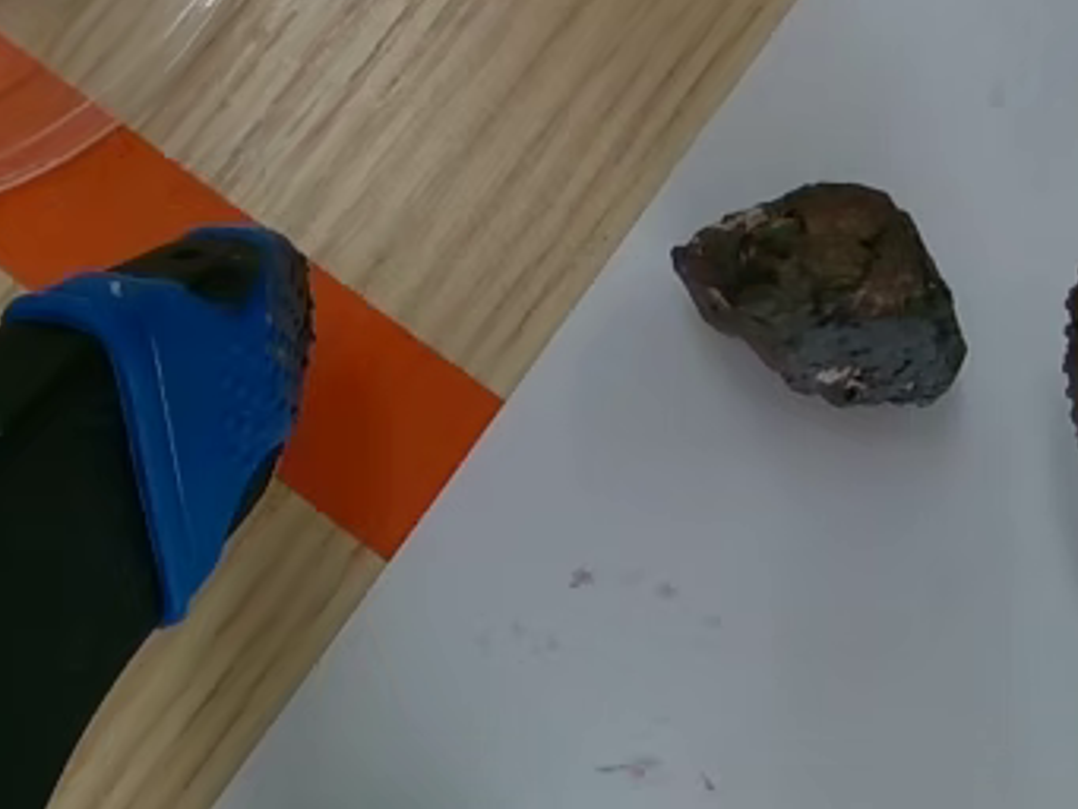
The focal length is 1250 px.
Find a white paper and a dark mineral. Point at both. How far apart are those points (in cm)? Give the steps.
White paper: pixel (747, 699), depth ≈ 12.3 cm
Dark mineral: pixel (826, 276), depth ≈ 11.1 cm
Difference in the image plane ≈ 4.2 cm
Depth difference = 12.3 − 11.1 = 1.2 cm
Distance = √(difference in the image plane² + depth difference²) = √(4.2² + 1.2²) = 4.4 cm
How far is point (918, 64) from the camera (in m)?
0.138
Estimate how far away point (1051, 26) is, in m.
0.139
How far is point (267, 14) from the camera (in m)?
0.138
